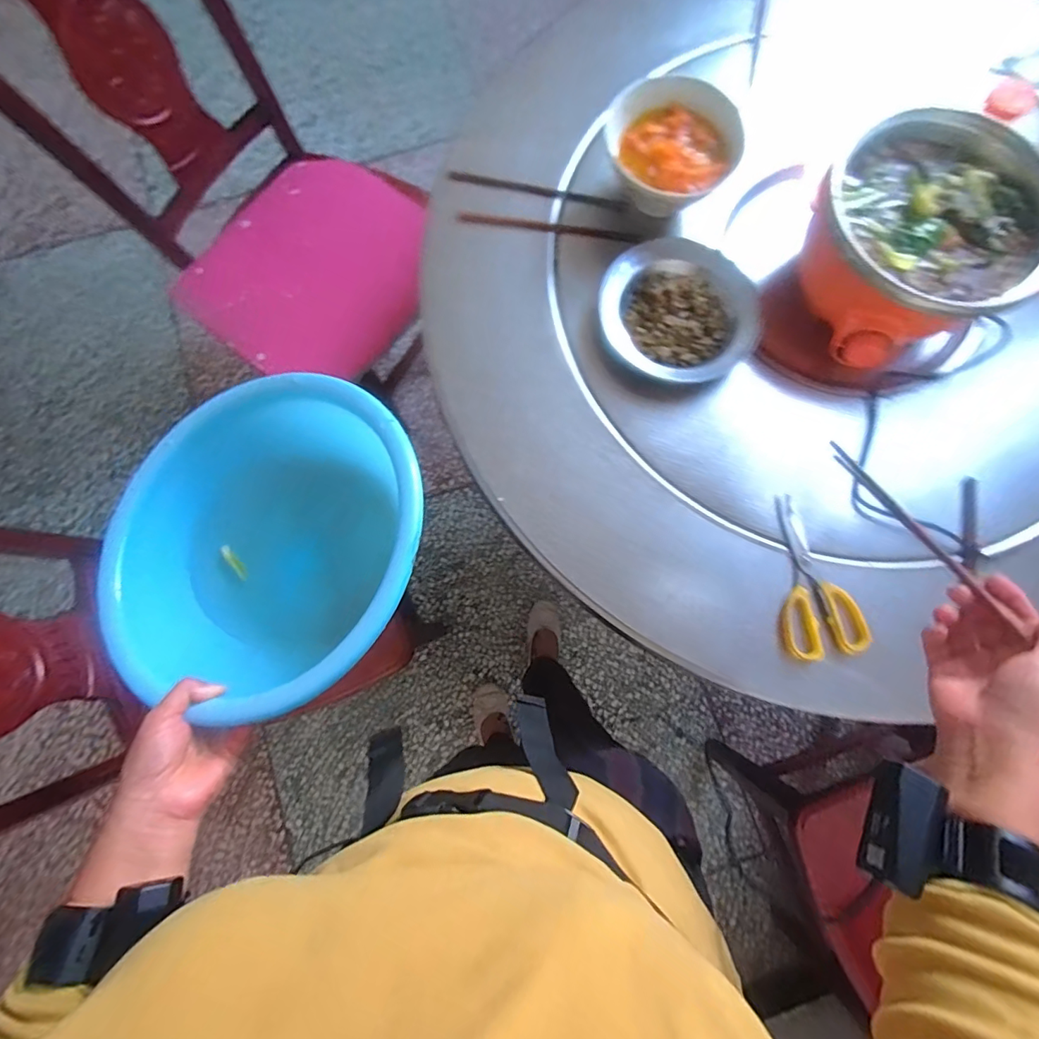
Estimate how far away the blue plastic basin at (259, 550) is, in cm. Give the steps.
Edge pixels: (259, 379), (259, 723)
Real size across the view ≈ 31.4 cm
Size in pixels = 723 - 379 = 344 px
Focal length ≈ 500 px
Depth = focal length × real size / size in pixels = 500 × 31.4 / 344 = 45.6 cm
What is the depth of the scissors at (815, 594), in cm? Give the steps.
Edge pixels: (778, 497), (858, 656)
Real size across the view ≈ 20.6 cm
Size in pixels = √((858 - 778)² + (656 - 497)²) = 178 px
Depth = focal length × real size / size in pixels = 500 × 20.6 / 178 = 57.9 cm
